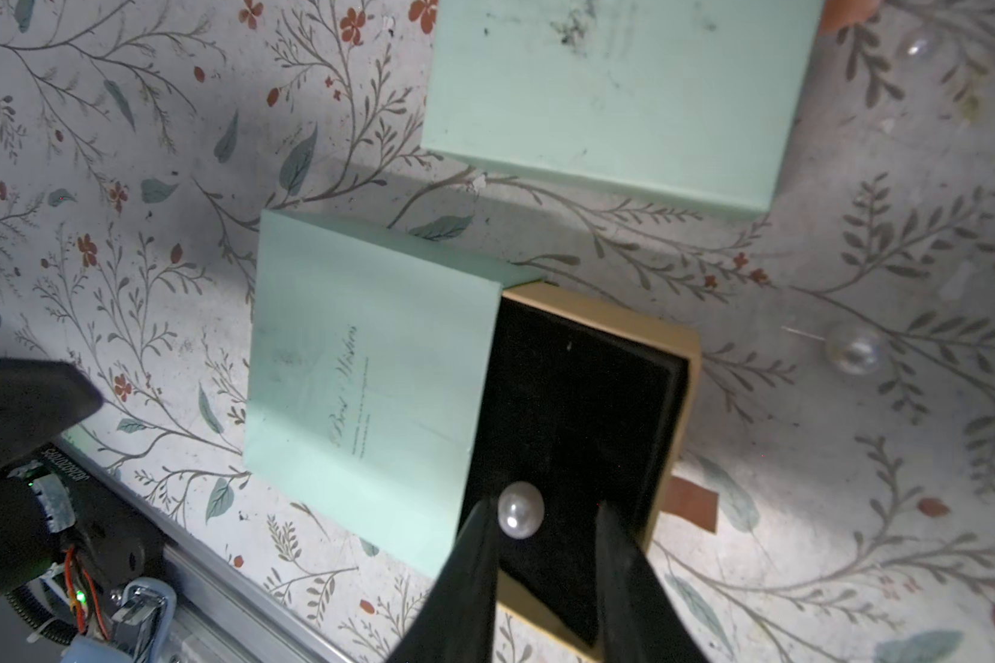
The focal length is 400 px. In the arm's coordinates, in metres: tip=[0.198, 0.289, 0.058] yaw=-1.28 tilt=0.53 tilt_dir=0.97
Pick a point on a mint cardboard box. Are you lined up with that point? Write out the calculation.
Mint cardboard box: at (442, 379)
Going straight down, the gripper lands at: (572, 493)
Offset right in the image ≈ -0.039 m
Offset up in the image ≈ 0.026 m
Image right, in the arm's axes = (cos(yaw), sin(yaw)) = (cos(-1.28), sin(-1.28)) = (0.287, -0.958)
Image up, in the arm's axes = (-sin(yaw), cos(yaw)) = (0.958, 0.287)
Move = offset right × image right + offset up × image up = -0.039 × (0.287, -0.958) + 0.026 × (0.958, 0.287) = (0.014, 0.045) m
New position = tip + move = (0.198, 0.289) + (0.014, 0.045) = (0.212, 0.334) m
Distance to move = √(0.014² + 0.045²) = 0.047 m
Lined up (within 0.02 m)? 0.047 ≥ 0.02, so no
